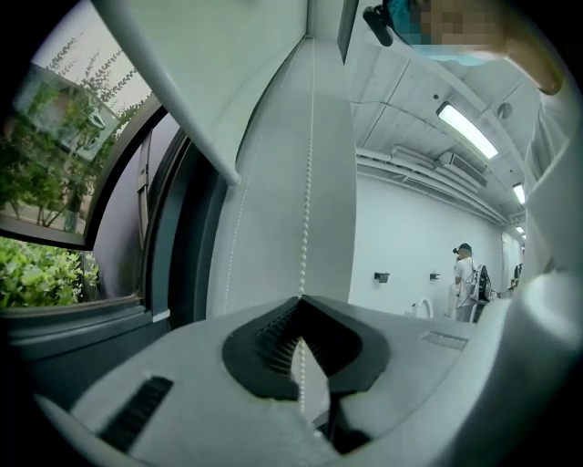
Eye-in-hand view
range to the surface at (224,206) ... 22 centimetres
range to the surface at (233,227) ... 21 centimetres
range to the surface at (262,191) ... 22 centimetres
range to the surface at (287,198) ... 22 centimetres
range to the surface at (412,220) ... 170 centimetres
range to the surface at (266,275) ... 20 centimetres
